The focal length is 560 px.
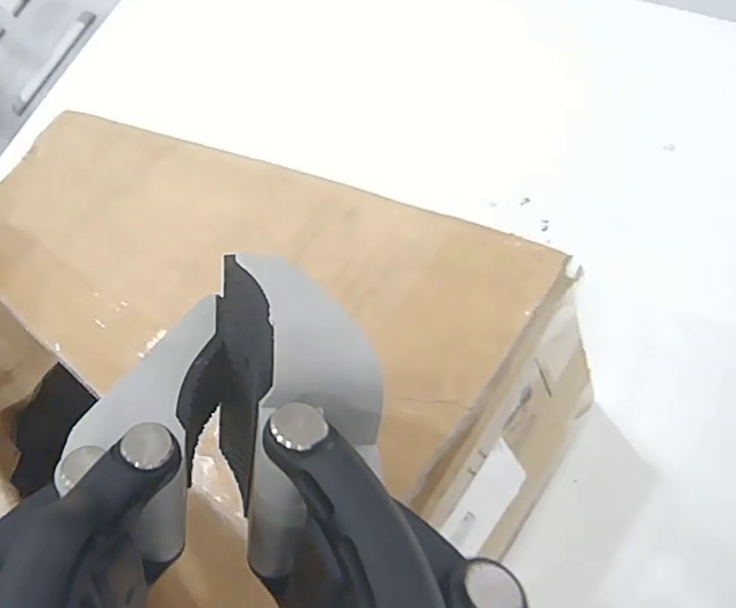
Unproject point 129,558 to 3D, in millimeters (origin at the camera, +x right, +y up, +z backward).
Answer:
(-35, -37, -76)

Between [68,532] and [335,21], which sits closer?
[68,532]

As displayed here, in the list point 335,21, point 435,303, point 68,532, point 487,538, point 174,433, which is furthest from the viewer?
point 335,21

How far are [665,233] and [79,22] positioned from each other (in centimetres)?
223.0

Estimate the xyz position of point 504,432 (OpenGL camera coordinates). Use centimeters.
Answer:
(4.2, -4.0, -19.0)

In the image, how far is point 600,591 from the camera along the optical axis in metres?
0.28

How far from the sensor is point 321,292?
106 mm

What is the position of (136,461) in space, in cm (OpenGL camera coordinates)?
(-3.4, -2.3, -7.7)

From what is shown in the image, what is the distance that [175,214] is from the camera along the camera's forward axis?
0.24 m

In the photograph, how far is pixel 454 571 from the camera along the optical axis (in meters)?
0.08

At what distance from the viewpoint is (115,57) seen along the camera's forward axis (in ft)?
2.04

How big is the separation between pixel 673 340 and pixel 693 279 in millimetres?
34

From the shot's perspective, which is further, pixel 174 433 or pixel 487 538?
pixel 487 538

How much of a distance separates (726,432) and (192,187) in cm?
26.9

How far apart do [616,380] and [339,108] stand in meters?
0.28

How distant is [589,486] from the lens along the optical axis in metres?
0.30

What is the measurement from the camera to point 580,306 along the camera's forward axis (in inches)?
13.01

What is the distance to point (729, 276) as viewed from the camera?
1.019ft

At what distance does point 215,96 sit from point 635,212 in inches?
14.88

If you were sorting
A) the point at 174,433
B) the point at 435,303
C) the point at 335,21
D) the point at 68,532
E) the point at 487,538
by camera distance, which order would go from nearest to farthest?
the point at 68,532, the point at 174,433, the point at 435,303, the point at 487,538, the point at 335,21

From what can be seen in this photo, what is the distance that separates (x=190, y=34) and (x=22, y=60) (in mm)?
1922

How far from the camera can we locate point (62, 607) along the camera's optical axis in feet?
0.19

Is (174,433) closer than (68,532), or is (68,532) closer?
(68,532)
